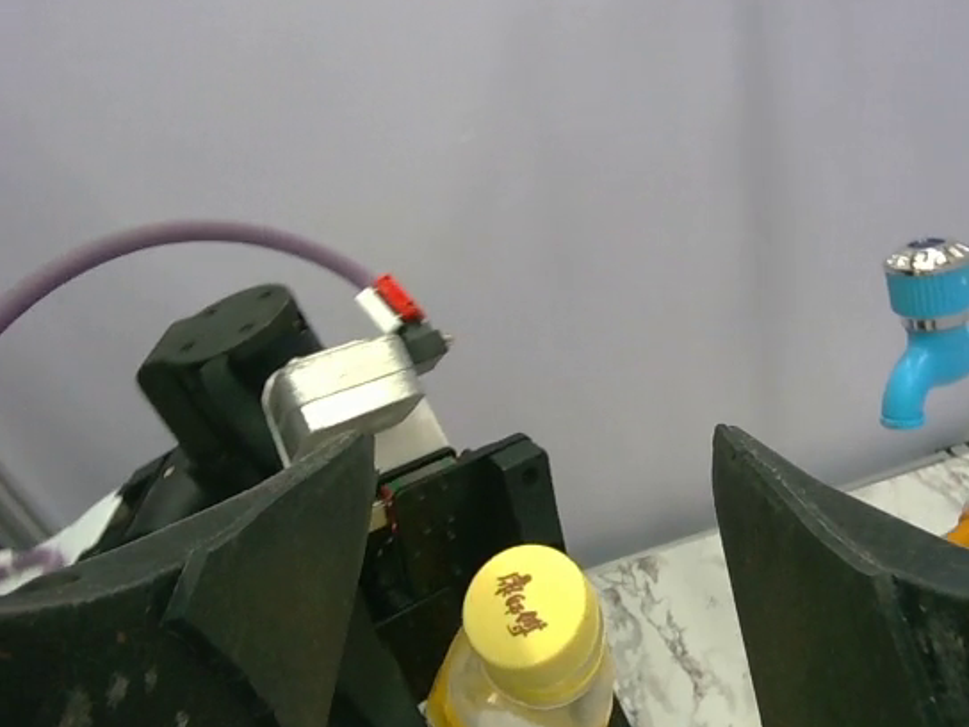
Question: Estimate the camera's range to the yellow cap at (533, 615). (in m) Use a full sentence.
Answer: Relative to the camera, the yellow cap at (533, 615) sits at a depth of 0.163 m.

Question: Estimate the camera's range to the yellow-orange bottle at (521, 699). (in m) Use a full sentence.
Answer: Relative to the camera, the yellow-orange bottle at (521, 699) sits at a depth of 0.169 m.

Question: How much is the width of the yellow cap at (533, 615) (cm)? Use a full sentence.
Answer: The breadth of the yellow cap at (533, 615) is about 3.0 cm.

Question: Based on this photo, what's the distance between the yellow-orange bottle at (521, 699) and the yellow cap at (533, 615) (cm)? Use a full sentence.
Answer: A straight line from the yellow-orange bottle at (521, 699) to the yellow cap at (533, 615) would be 2.4 cm long.

